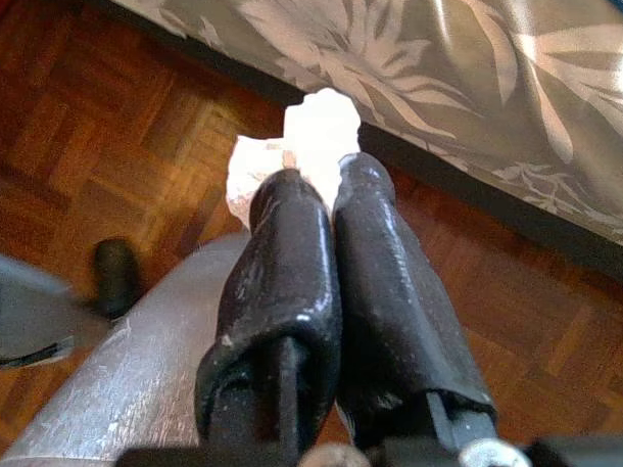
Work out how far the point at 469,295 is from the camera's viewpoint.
69.6 cm

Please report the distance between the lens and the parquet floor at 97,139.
65.4 cm

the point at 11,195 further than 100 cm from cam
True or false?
false

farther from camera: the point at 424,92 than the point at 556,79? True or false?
true

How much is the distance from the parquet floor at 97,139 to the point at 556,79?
65.0 cm

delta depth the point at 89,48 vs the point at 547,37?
42.6 cm

